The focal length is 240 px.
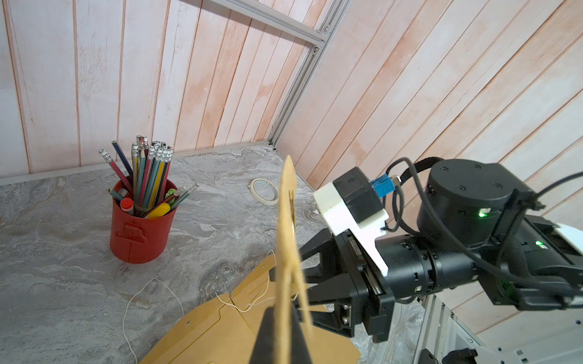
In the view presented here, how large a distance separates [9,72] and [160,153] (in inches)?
9.85

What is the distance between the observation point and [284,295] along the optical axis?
0.327 ft

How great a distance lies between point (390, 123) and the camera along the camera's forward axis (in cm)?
73.7

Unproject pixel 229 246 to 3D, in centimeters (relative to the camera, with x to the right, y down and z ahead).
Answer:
(-13.5, 13.0, 51.8)

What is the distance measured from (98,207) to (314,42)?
2.247 feet

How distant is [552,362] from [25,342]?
0.714m

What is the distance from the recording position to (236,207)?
604 millimetres

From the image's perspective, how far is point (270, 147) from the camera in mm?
890

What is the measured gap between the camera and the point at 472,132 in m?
0.637

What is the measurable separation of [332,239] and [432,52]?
622 mm

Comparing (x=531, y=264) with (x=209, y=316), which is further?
(x=209, y=316)

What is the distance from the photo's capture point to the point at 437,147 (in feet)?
2.246

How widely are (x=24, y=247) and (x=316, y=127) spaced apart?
76.3 cm

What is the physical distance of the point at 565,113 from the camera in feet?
1.785

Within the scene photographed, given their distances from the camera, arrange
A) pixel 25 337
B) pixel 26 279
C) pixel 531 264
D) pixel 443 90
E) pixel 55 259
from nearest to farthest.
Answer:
pixel 531 264 → pixel 25 337 → pixel 26 279 → pixel 55 259 → pixel 443 90

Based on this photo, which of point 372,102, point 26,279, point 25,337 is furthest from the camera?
point 372,102

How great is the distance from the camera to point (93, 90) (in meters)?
0.429

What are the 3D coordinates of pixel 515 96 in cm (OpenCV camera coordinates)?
(51.3, -18.6, 57.9)

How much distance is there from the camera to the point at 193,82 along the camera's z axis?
1.869 feet

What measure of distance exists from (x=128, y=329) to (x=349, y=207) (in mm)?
366

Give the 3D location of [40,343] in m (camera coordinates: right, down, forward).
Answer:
(-0.313, 0.188, 0.286)

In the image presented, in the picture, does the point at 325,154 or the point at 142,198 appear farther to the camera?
the point at 325,154

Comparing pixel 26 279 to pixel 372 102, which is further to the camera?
pixel 372 102
